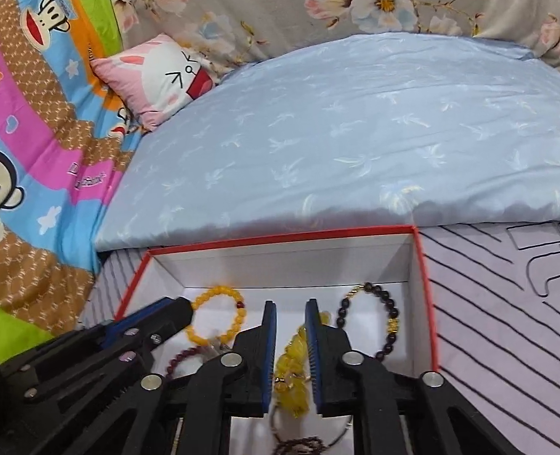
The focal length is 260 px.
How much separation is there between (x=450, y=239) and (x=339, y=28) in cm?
85.3

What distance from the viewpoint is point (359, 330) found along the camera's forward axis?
173mm

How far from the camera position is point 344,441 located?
0.121 m

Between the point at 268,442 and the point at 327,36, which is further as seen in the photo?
the point at 327,36

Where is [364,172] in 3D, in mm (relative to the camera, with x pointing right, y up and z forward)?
(82, 55, 243)

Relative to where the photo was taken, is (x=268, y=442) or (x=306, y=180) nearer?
(x=268, y=442)

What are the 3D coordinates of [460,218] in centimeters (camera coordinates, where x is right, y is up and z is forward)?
(15.7, 1.1, 19.0)

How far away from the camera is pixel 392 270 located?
7.02 inches

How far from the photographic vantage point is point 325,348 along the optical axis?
8.2 cm

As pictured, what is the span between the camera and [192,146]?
0.448m

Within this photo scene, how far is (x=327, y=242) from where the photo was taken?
17.1 centimetres

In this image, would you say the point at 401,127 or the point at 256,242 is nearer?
the point at 256,242

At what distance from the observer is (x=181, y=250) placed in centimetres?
21.3

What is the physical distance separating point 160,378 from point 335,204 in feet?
0.632

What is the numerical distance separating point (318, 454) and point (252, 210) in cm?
21.9

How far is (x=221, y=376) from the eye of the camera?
0.067 meters

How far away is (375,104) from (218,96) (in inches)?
19.95

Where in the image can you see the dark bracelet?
(393, 311)
